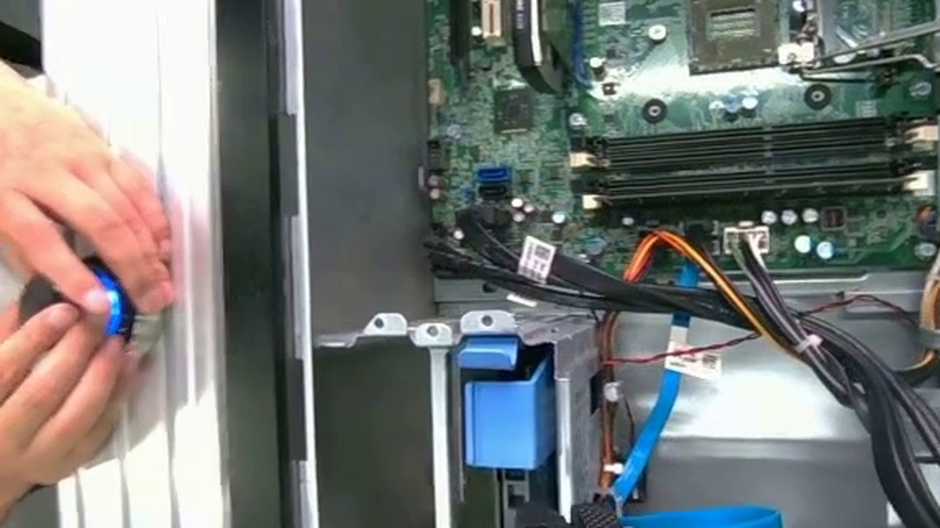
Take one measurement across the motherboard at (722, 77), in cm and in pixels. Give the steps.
Real size ≈ 24.4 cm
Opposite edges: (428, 77), (937, 77)
Apparent size = 937 - 428 = 509 px
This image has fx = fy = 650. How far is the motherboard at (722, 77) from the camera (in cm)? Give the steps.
Distance from the camera = focal length × real size / apparent size = 650 × 24.4 / 509 = 31.2 cm
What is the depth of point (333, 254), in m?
0.229
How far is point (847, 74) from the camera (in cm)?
29.8
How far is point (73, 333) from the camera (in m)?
0.376
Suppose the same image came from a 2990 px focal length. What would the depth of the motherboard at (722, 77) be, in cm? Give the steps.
Distance from the camera = focal length × real size / apparent size = 2990 × 24.4 / 509 = 143.3 cm
